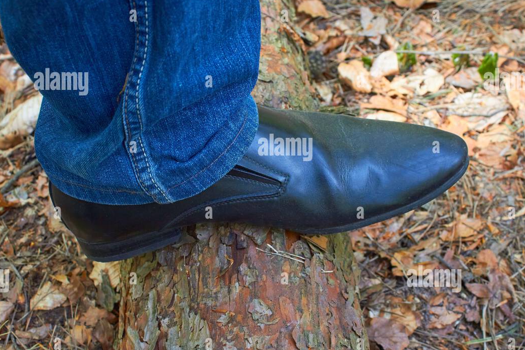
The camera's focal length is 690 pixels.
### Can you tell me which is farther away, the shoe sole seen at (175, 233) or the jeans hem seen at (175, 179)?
the shoe sole

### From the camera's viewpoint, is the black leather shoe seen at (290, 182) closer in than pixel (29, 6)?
nope

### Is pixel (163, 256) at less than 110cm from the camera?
yep

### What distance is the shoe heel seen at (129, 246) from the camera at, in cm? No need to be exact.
53cm

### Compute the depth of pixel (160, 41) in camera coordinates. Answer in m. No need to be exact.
0.39m

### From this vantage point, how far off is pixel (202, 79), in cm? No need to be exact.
42cm

